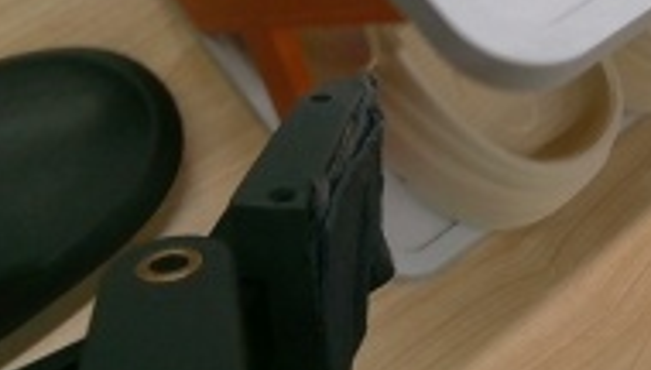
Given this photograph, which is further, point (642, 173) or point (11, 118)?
point (642, 173)

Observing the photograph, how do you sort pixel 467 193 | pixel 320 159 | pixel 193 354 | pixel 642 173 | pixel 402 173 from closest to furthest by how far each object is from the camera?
1. pixel 193 354
2. pixel 320 159
3. pixel 467 193
4. pixel 402 173
5. pixel 642 173

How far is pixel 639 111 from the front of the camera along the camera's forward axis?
31.7cm

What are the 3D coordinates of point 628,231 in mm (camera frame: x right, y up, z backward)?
(134, -21, -313)

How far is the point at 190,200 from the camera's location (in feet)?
1.02

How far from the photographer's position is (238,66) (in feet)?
1.05

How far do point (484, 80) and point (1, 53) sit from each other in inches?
9.69

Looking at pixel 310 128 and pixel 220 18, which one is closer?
pixel 310 128

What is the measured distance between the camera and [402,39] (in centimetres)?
26.5

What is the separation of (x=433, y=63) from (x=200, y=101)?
0.10 m

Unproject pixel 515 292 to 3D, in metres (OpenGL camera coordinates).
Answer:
(0.078, -0.045, -0.302)

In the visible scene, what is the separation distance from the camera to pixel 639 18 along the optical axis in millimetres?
151

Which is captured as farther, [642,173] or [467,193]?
[642,173]

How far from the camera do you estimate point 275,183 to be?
0.08m

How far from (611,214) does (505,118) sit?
0.08 m

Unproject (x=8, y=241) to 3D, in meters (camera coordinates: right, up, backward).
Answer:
(-0.102, -0.018, -0.274)

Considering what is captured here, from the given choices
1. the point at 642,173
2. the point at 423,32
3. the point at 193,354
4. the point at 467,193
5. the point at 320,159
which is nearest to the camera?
the point at 193,354

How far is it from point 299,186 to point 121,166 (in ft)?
0.72

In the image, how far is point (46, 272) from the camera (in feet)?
0.90

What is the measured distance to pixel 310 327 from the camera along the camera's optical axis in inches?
3.18

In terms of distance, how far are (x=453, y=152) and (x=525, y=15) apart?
4.60 inches

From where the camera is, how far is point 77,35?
0.34 meters

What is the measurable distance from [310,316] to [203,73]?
0.871ft
